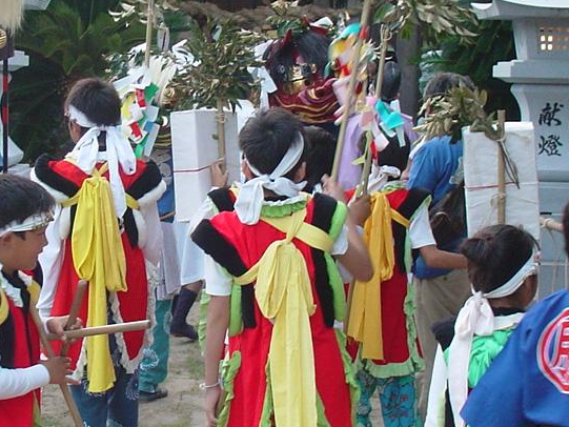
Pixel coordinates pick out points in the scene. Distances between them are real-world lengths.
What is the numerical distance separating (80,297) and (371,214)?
3.87ft

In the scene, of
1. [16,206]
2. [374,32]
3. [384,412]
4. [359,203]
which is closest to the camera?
[16,206]

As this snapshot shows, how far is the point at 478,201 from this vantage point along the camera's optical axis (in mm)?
4595

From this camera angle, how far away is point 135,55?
6.47 m

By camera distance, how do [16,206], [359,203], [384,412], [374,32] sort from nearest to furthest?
1. [16,206]
2. [359,203]
3. [384,412]
4. [374,32]

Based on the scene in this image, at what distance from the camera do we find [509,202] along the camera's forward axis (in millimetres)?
4505

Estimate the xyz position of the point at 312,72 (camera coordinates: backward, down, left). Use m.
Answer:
(-6.15, -0.69, -0.14)

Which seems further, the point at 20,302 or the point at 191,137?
the point at 191,137

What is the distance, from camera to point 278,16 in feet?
19.1

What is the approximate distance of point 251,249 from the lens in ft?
12.9

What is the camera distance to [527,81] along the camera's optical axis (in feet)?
27.3

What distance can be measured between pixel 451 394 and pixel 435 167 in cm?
195

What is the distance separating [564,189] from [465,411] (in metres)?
5.77

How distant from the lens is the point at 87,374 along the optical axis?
4.80 m

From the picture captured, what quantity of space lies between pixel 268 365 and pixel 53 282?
1394mm

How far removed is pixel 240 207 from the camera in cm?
392

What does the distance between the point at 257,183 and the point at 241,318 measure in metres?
0.43

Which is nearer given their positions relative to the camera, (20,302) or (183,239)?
(20,302)

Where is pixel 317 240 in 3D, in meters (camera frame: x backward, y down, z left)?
(-3.91, 0.08, -0.10)

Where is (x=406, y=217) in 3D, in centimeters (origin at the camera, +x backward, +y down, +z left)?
(-487, 1, -46)

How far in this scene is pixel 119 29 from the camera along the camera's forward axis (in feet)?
30.6

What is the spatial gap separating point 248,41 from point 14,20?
1035mm
